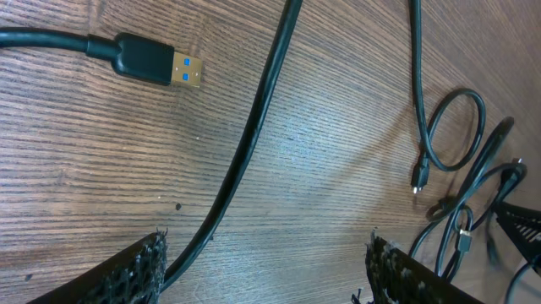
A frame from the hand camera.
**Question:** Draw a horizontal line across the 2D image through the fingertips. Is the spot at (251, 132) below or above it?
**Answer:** Above.

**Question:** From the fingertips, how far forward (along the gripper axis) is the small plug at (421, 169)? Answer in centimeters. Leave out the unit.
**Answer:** 14.1

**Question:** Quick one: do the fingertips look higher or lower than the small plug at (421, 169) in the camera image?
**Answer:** Lower.

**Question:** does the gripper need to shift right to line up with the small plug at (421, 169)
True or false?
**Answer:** True.

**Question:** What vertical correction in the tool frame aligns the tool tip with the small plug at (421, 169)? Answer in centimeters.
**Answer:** 4.8 down

